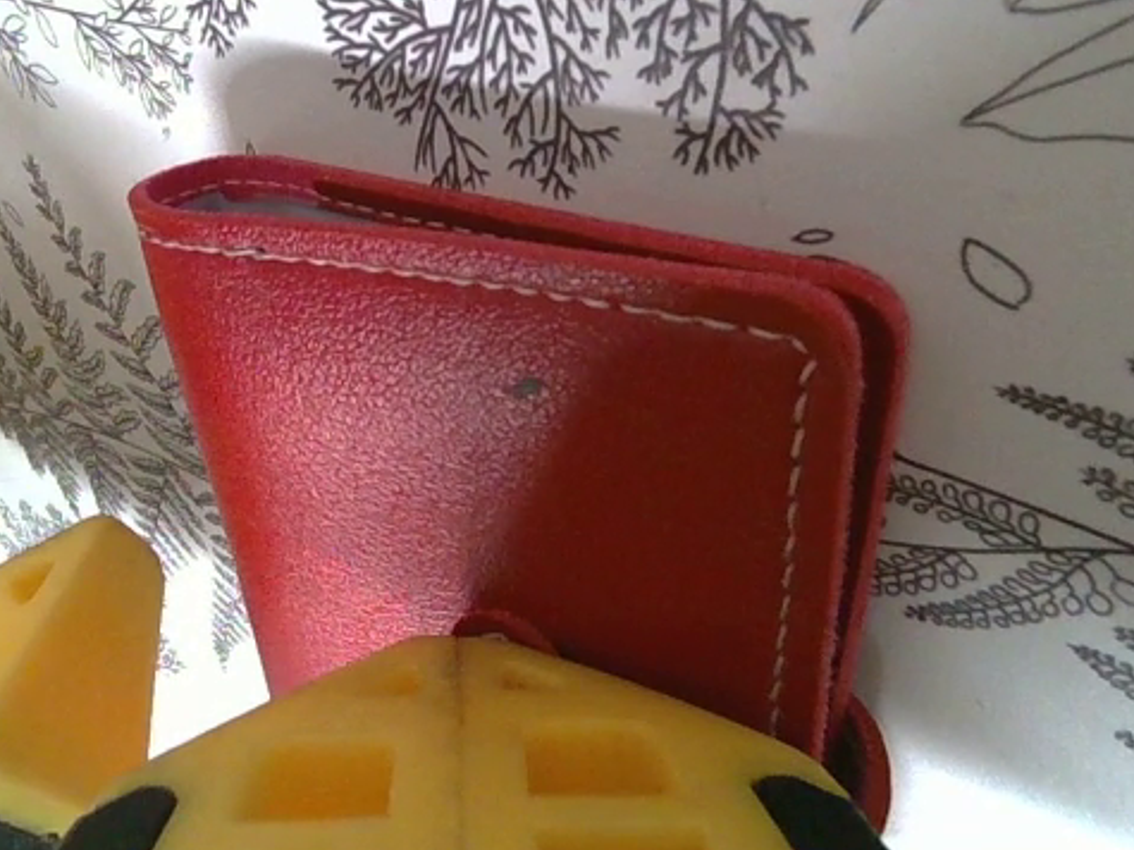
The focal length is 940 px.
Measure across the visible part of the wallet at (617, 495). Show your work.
True size ≈ 6.1 cm
Endpoints: (192, 416), (875, 543)
Size in the image = √((875 - 192)² + (543 - 416)²) = 695 px
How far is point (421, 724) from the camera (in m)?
0.071
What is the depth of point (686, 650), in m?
0.073
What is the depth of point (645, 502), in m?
0.068
